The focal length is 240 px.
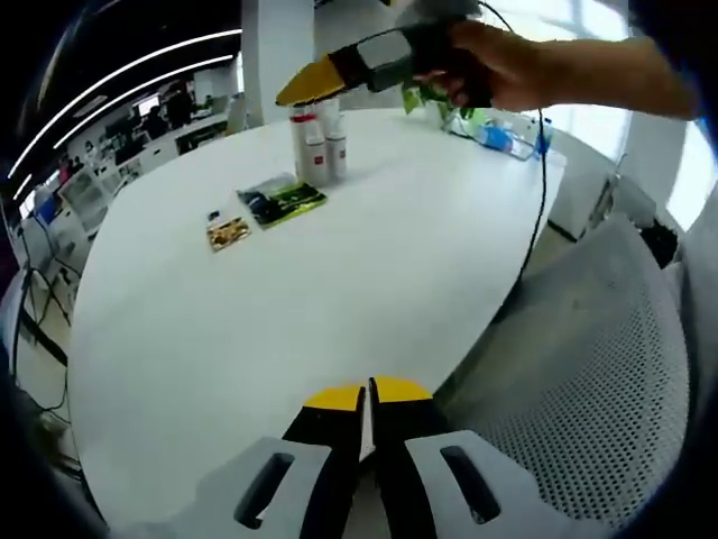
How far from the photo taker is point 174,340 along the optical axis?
0.593 feet

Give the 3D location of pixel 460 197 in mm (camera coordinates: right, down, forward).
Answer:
(176, -131, 392)

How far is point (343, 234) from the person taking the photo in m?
0.302

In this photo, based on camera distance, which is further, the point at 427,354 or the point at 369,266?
the point at 369,266

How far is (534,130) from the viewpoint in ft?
3.103

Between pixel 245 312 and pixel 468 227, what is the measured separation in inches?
12.32

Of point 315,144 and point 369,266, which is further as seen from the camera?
point 315,144

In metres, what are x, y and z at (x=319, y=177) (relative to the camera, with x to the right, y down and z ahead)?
(-0.075, -0.156, 0.380)

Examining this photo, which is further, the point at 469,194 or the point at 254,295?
the point at 469,194

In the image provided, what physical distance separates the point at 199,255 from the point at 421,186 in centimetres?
38.2

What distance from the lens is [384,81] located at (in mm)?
130

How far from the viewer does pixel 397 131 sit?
2.447ft

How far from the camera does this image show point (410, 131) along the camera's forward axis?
29.90 inches

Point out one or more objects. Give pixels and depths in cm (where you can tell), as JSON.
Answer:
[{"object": "grey perforated mesh chair", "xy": [606, 371]}, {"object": "smooth white rounded table", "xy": [224, 337], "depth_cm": 19.2}]

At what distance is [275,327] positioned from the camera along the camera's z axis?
204mm

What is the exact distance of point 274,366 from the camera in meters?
0.177

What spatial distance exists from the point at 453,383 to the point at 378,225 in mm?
220

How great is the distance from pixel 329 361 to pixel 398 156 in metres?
0.503
